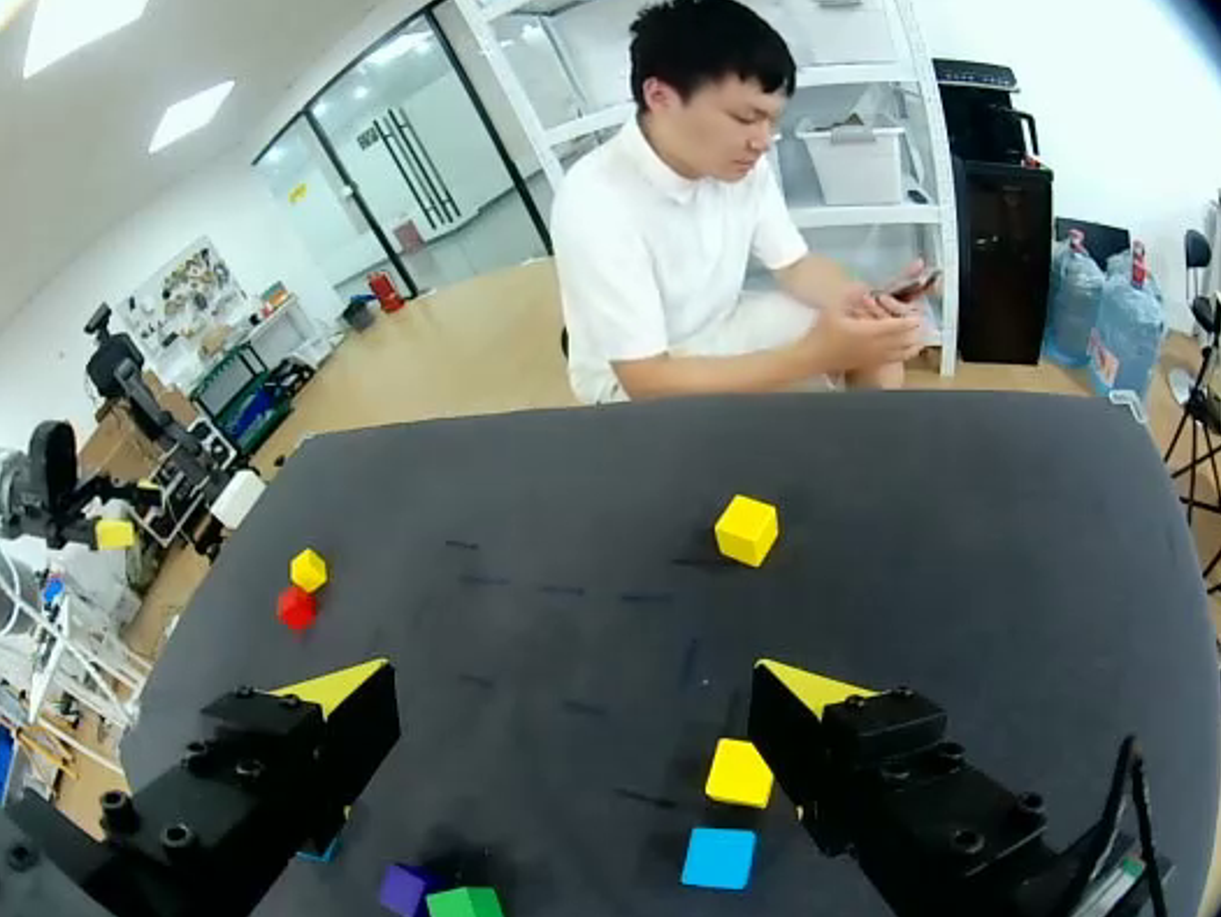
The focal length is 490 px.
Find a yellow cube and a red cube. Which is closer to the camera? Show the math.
Yellow cube: at (748, 523), depth ~ 29.8 cm
Red cube: at (293, 607), depth ~ 42.8 cm
Compare the depths: 29.8 < 42.8
Answer: yellow cube
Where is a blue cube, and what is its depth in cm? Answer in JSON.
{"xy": [718, 862], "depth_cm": 17.1}
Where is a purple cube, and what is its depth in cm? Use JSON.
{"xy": [402, 894], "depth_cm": 19.8}
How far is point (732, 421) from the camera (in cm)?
41.0
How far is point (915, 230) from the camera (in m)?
1.250
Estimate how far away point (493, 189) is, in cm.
322.8
